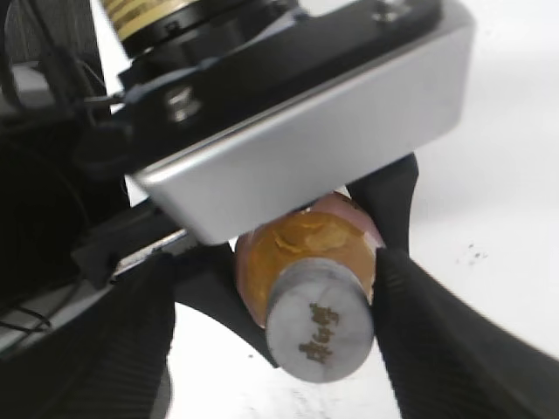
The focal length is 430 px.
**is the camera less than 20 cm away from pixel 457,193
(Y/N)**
N

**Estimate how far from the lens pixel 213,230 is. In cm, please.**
That's 9.0 cm.

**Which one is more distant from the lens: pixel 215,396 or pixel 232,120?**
Looks like pixel 215,396.

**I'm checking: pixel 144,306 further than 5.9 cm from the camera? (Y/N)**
Y

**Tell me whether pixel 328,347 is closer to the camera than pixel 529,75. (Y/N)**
Y

